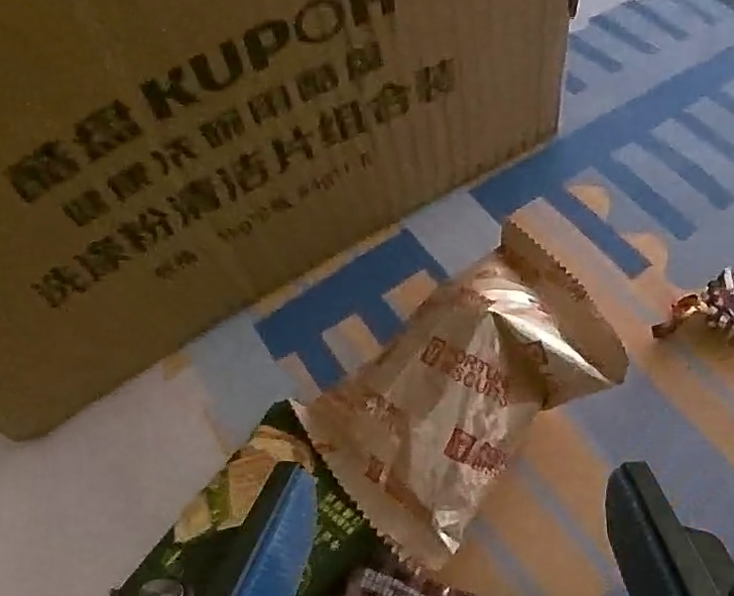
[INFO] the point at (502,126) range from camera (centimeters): 20
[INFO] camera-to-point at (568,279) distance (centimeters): 16
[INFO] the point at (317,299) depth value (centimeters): 21
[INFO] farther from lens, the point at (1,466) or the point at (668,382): point at (1,466)
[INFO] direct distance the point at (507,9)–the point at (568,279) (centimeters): 8
